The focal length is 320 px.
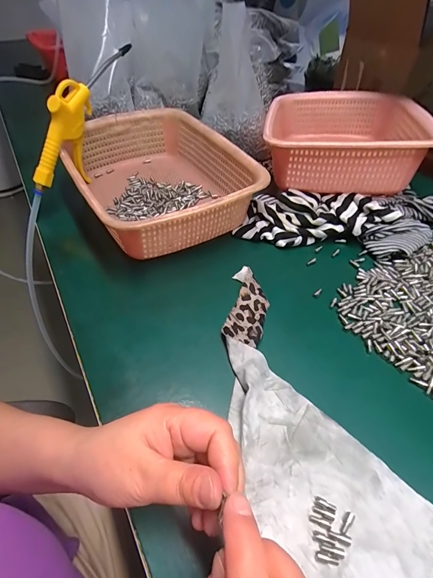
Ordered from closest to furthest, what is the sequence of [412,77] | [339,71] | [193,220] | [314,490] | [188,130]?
[314,490], [193,220], [188,130], [412,77], [339,71]

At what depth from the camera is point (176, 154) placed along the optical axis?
0.59 m

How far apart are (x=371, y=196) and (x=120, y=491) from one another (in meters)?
0.45

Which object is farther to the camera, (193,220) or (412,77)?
(412,77)

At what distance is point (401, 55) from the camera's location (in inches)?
23.18

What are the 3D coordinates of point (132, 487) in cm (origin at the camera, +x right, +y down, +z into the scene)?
(-4.9, 11.5, 17.4)

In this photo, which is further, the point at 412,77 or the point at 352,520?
the point at 412,77

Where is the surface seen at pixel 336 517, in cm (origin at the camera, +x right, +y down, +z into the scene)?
(8.3, 15.8, 21.5)

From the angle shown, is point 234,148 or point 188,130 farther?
point 188,130

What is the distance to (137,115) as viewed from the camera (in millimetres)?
541

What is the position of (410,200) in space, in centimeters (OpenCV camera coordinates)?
(26.8, -12.1, 47.6)

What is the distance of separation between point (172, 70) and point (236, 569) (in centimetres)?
79.9

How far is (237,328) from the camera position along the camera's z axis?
1.089ft

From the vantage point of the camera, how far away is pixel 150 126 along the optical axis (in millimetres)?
549

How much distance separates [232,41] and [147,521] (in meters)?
0.57

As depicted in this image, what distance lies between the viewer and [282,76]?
2.667ft

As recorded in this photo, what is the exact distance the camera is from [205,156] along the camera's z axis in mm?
516

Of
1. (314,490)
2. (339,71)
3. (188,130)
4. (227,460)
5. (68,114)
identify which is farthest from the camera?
(339,71)

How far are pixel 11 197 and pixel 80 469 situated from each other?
7.993 feet

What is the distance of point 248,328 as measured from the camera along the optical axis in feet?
1.08

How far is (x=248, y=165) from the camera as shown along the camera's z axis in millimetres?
428

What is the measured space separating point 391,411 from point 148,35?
68.7 centimetres

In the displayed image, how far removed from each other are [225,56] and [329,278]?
1.219 feet
